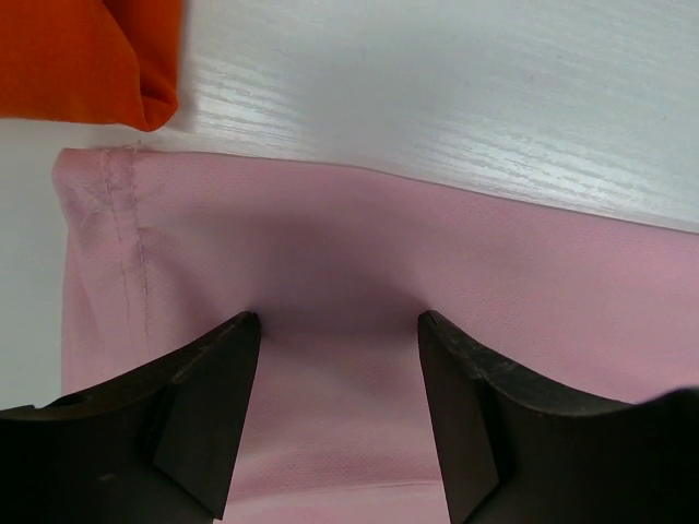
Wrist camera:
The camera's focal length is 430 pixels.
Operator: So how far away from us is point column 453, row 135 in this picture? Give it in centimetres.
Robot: Close to 13 centimetres.
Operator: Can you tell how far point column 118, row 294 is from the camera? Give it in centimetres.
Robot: Estimated at 14 centimetres.
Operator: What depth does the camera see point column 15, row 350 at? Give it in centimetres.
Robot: 15 centimetres or so.
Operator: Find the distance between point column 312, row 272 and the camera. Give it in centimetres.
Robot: It's about 14 centimetres away.
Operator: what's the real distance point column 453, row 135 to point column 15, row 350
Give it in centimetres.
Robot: Looks like 16 centimetres.
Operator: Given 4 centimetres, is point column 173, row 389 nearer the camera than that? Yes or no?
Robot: no
